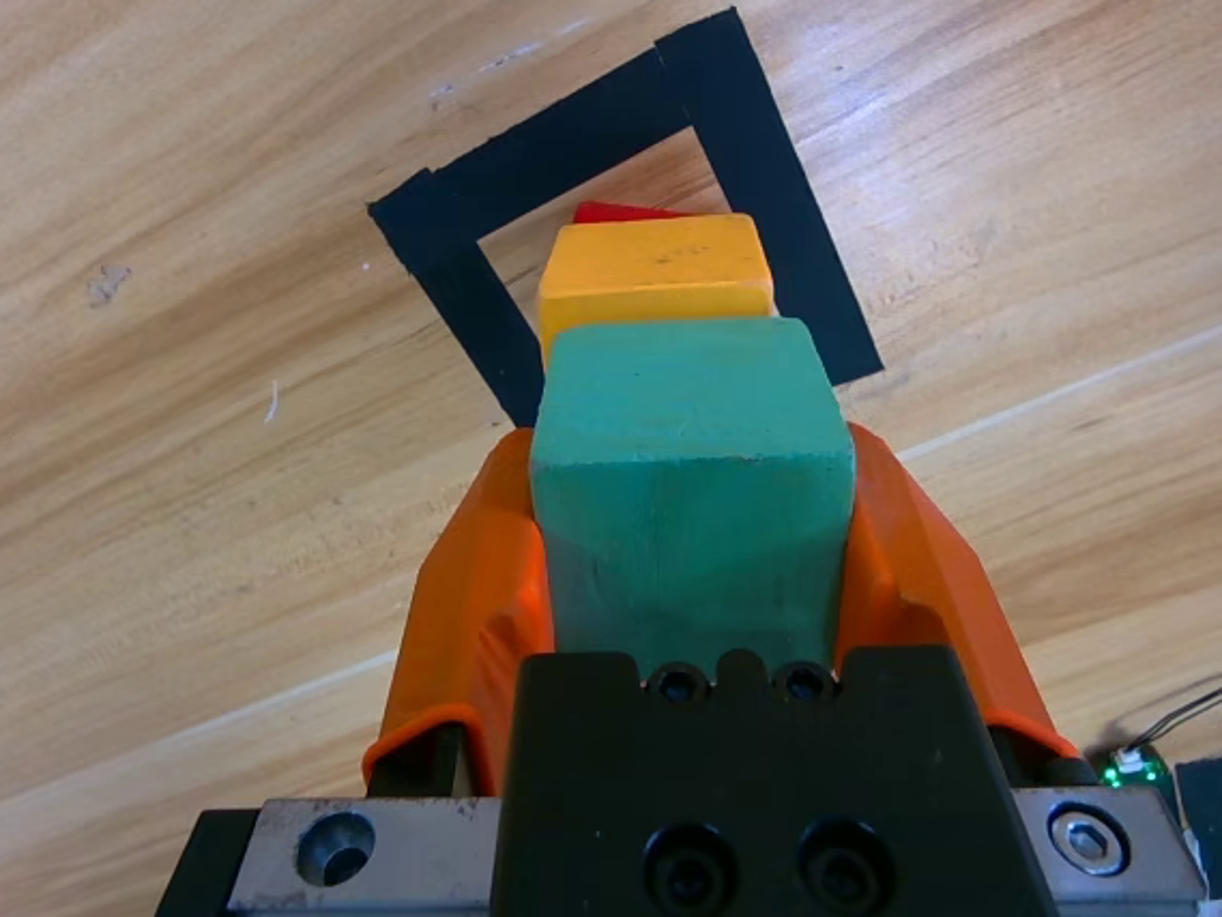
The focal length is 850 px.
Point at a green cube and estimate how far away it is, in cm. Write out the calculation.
Location: (686, 467)
Edge pixels: (536, 505), (856, 490)
Size in pixels = √((856 − 536)² + (505 − 490)²) = 320 px
Actual size ≈ 4.1 cm
Depth = focal length × actual size / size in pixels = 850 × 4.1 / 320 = 10.9 cm
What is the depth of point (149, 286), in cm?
22.8
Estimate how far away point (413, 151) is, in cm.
20.8
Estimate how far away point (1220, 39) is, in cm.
19.0
